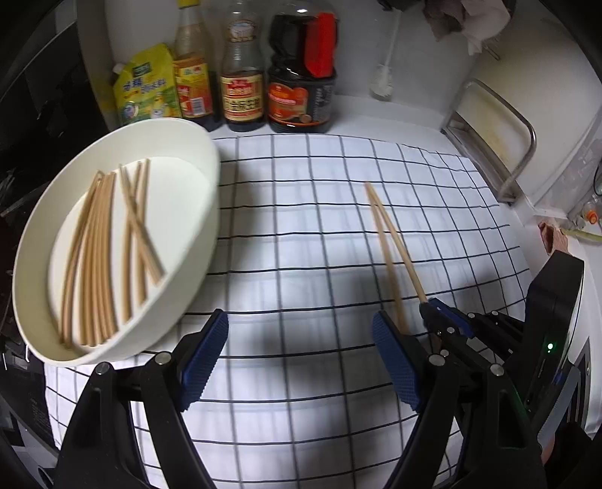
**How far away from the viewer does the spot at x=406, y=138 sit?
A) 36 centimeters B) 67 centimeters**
A

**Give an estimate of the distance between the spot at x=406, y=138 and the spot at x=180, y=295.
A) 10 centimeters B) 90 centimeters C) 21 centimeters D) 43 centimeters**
D

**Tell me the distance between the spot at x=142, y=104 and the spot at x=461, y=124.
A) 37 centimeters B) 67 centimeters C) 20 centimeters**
B

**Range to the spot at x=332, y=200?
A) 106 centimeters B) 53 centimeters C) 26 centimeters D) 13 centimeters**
C

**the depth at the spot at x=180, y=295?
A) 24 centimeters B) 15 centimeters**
B

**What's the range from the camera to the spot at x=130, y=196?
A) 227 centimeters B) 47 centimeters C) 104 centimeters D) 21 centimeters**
D

